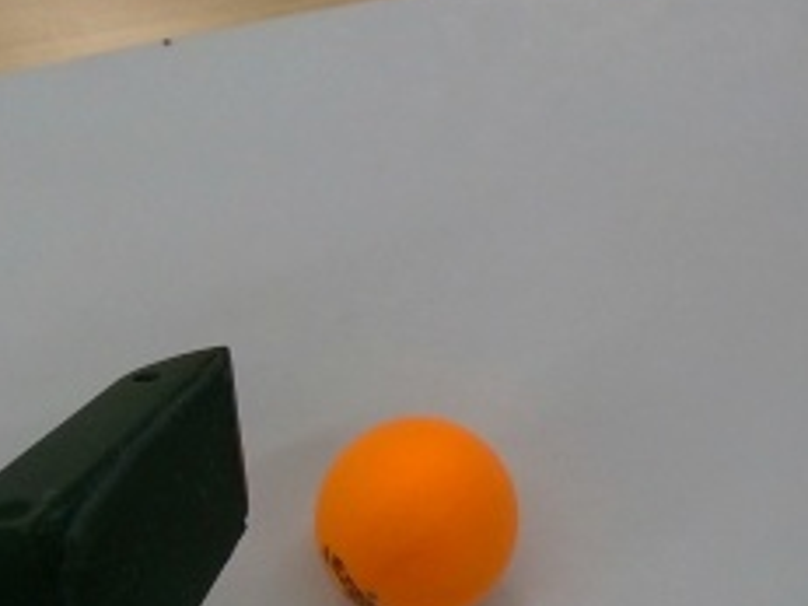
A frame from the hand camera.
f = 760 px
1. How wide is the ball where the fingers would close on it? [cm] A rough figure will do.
4 centimetres
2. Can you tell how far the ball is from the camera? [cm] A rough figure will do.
14 centimetres
